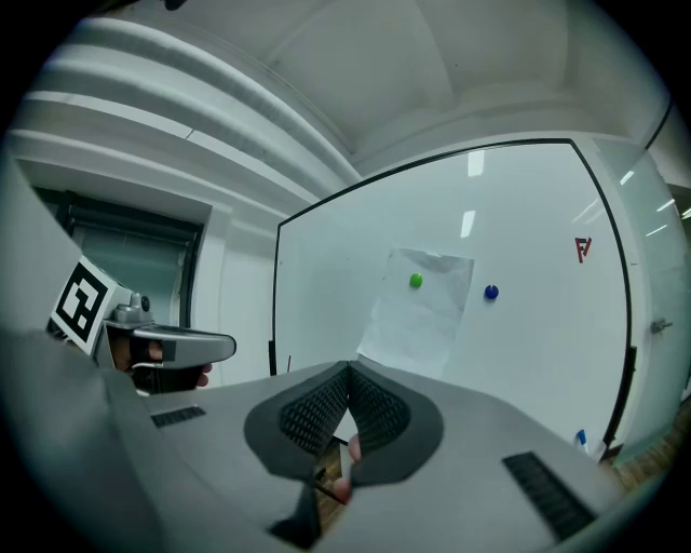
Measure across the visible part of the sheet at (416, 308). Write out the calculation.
Physical size: about 21.2 cm
Edge pixels: (376, 296), (460, 321)
Apparent size = sqrt((460 - 376)^2 + (321 - 296)^2) = 88 px
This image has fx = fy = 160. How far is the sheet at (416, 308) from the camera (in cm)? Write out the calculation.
Depth = focal length * physical size / apparent size = 160 * 21.2 / 88 = 38.5 cm
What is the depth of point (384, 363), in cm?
39.2
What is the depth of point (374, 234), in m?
0.464
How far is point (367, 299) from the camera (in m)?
0.447
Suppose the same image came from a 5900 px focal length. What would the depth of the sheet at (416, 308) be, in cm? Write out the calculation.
Depth = focal length * physical size / apparent size = 5900 * 21.2 / 88 = 1421.4 cm
